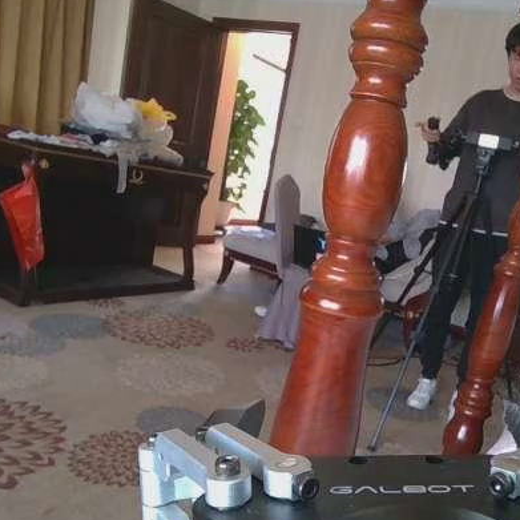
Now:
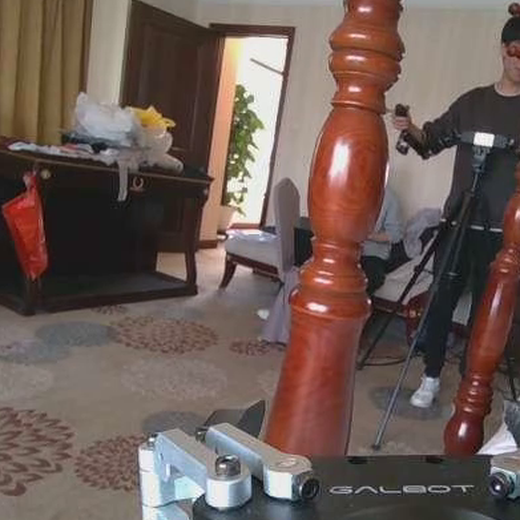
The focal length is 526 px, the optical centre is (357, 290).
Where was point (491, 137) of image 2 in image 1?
[496, 139]
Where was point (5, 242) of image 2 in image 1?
[2, 232]
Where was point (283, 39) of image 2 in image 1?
[287, 35]
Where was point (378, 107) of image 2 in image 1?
[398, 100]
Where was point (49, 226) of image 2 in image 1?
[47, 217]
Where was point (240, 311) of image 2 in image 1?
[237, 308]
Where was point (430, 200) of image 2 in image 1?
[429, 201]
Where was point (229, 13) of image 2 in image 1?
[233, 8]
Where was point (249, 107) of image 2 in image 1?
[250, 102]
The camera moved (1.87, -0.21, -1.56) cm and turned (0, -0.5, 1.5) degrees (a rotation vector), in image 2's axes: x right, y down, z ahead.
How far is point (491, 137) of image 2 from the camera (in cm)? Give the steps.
In image 1: (496, 139)
Lens distortion: small
Without the rotation = (496, 139) rotated by (0, 0.5, -1.5) degrees = (497, 135)
Disparity in x = 497 - 491 = 6 px, too small to triangulate
Depth by eye ~ 208.3 cm
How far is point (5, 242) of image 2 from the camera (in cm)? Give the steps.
In image 1: (2, 232)
Lens distortion: small
Without the rotation = (2, 232) rotated by (0, 0.5, -1.5) degrees = (7, 242)
Disparity in x = 7 - 5 = 2 px, too small to triangulate
Depth by eye ~ 277.3 cm
